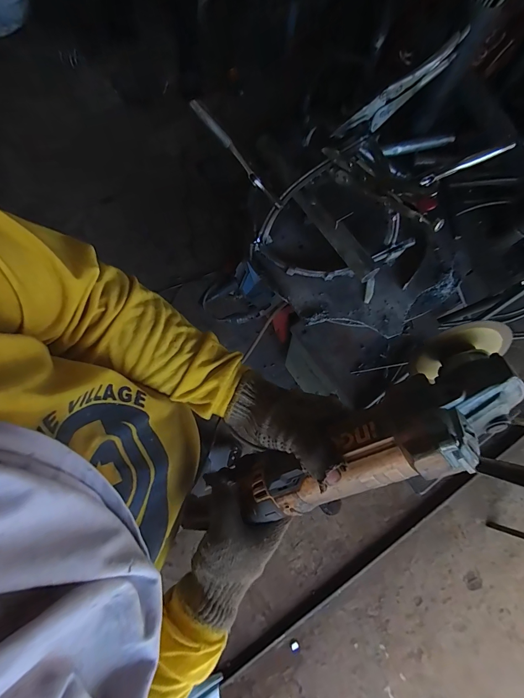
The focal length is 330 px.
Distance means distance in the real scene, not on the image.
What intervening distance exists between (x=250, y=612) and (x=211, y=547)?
3.585 feet

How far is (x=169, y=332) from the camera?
1.025 feet

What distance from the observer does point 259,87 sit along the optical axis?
1.528 meters

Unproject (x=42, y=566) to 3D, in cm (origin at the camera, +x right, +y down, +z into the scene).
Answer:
(-9.8, 9.7, 14.8)

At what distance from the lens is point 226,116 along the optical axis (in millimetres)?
1602

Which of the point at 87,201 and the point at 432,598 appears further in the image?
the point at 87,201

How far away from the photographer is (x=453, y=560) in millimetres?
1211

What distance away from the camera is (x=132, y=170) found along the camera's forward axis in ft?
5.204

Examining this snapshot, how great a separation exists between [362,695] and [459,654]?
36.8 centimetres

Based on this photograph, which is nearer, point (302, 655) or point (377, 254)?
point (377, 254)

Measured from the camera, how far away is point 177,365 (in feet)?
1.032

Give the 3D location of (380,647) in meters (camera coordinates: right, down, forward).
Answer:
(0.410, 1.032, 1.148)

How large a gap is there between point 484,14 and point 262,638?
1.582m

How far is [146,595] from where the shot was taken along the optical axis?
0.208 m

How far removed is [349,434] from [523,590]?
1547 mm

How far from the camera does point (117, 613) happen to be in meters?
0.189

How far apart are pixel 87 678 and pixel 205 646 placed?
0.141 m

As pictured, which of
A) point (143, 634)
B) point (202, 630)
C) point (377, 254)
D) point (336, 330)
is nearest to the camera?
point (143, 634)

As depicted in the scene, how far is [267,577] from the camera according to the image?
45.66 inches

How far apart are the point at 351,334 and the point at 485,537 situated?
1.042 meters

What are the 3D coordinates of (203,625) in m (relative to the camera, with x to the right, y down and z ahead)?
(-0.052, 0.248, 0.298)

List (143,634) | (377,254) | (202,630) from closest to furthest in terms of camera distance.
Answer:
1. (143,634)
2. (202,630)
3. (377,254)

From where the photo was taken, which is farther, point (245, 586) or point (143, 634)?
point (245, 586)
